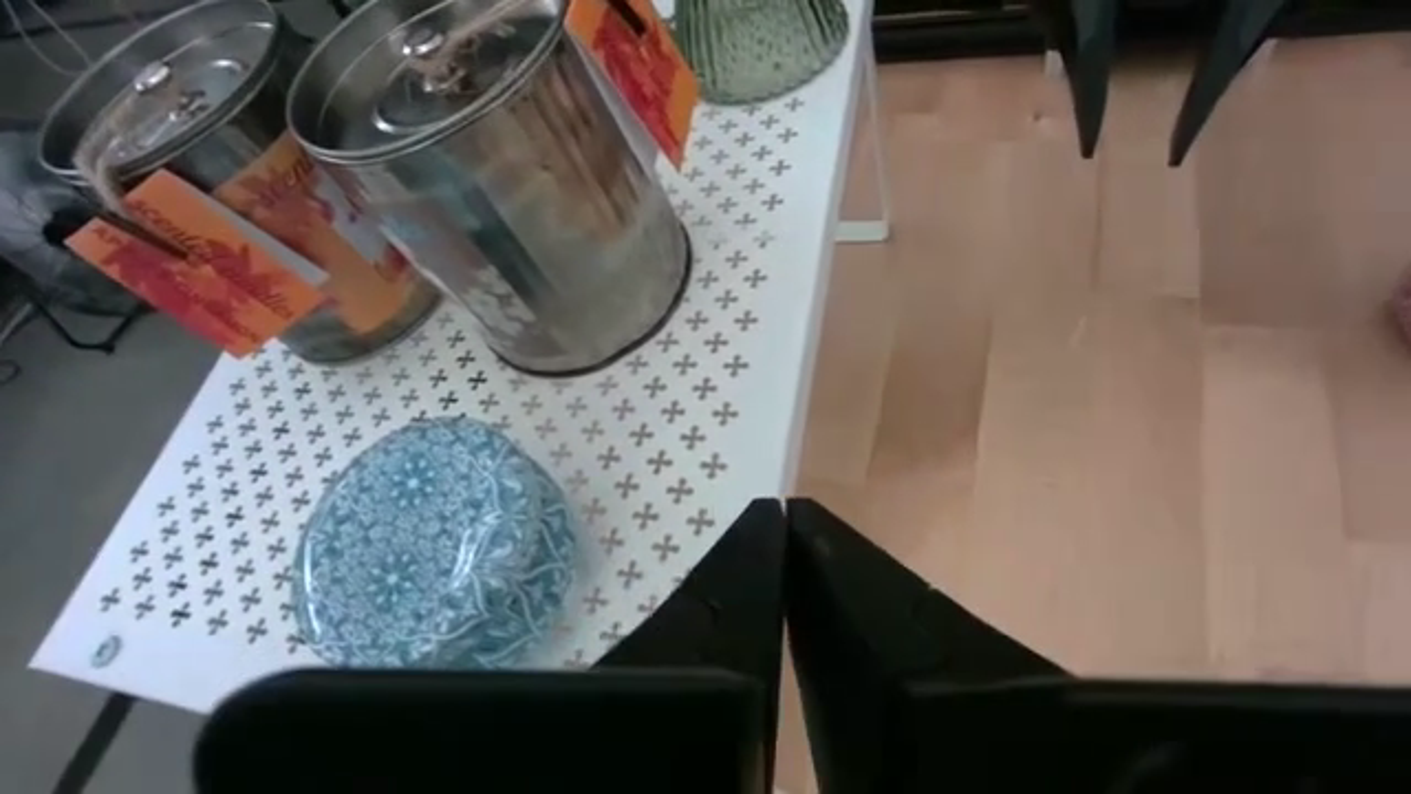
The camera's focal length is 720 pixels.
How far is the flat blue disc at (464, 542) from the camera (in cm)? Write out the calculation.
True span ~ 6.6 cm
Opposite edges: (300, 542), (578, 542)
Span in the image = 578 - 300 = 278 px
Distance = focal length * true span / span in the image = 720 * 6.6 / 278 = 17.1 cm
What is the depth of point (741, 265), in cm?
23.0
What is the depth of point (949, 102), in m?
0.465
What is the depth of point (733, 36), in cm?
26.0
